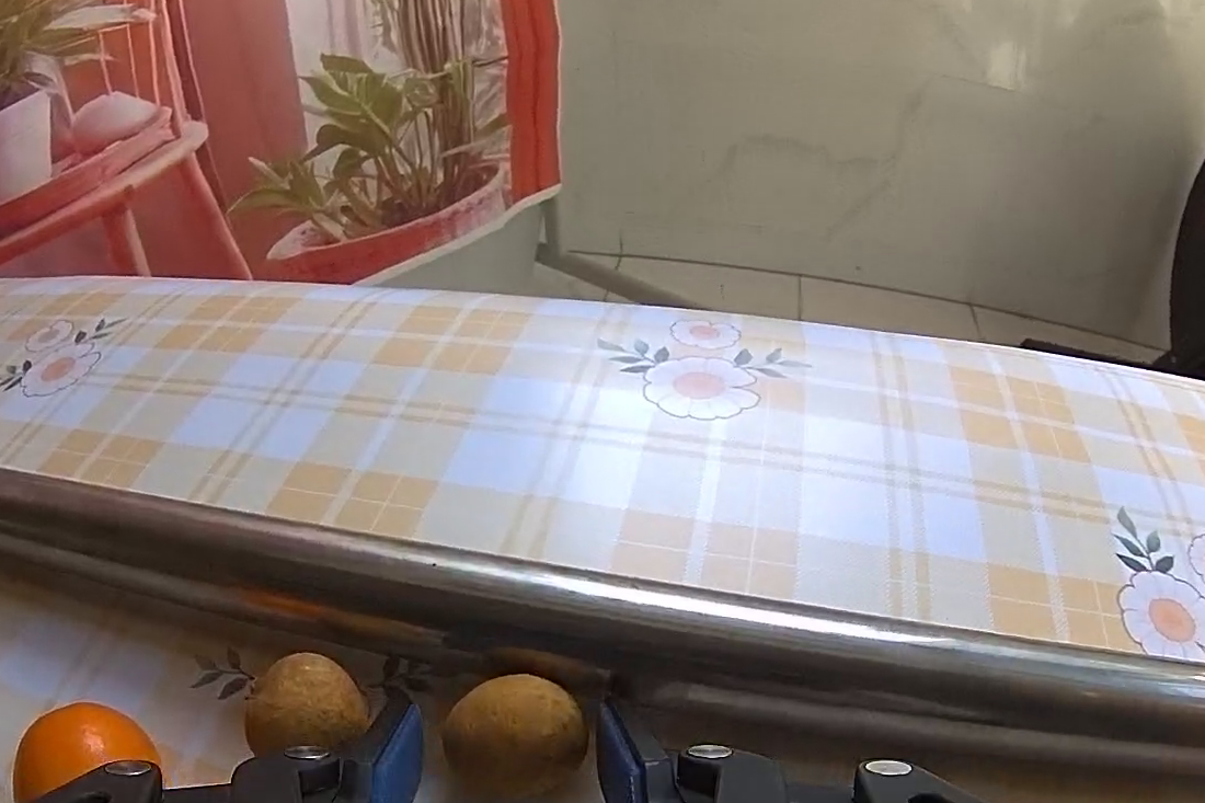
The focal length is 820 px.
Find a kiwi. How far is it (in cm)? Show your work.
Pixel: (513, 740)
Edges: (503, 676), (527, 796)
Apparent span = √((527 − 503)² + (796 − 676)²) = 122 px
Actual span ≈ 2.5 cm
Depth = focal length × actual span / apparent span = 820 × 2.5 / 122 = 16.8 cm
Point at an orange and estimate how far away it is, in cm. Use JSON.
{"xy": [68, 740], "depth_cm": 15.0}
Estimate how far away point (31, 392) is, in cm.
30.6
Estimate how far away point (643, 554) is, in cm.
21.5
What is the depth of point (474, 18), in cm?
82.8
